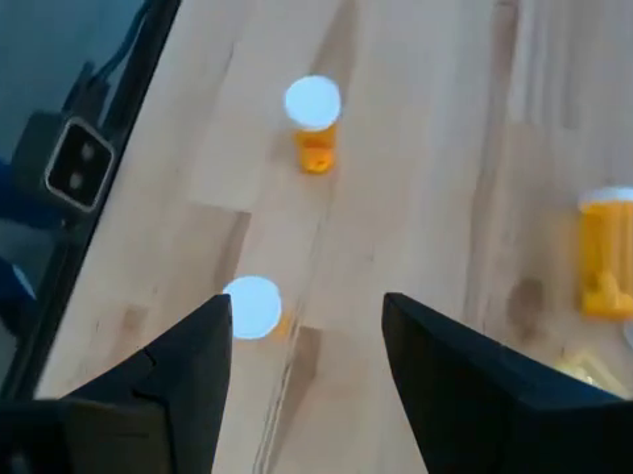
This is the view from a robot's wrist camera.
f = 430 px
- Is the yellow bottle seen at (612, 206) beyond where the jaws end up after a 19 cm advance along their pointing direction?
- nope
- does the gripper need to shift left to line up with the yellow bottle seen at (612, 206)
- nope
